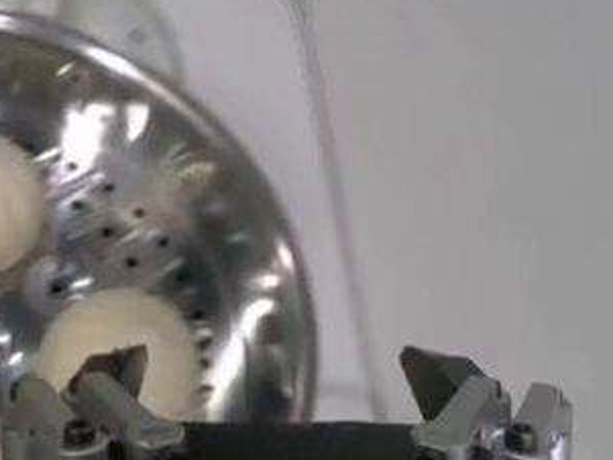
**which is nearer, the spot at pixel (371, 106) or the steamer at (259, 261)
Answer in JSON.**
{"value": "steamer at (259, 261)"}

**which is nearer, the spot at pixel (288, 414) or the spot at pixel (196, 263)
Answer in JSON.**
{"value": "spot at pixel (288, 414)"}

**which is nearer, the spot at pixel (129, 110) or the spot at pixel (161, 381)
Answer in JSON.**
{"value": "spot at pixel (161, 381)"}

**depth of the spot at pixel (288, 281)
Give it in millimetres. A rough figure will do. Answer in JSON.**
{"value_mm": 324}

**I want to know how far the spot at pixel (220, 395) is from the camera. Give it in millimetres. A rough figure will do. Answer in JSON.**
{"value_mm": 341}

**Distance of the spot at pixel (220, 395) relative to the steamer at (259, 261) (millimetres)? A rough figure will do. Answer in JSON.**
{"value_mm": 71}

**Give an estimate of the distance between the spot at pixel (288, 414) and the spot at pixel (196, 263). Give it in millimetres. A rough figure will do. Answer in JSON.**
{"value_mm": 118}

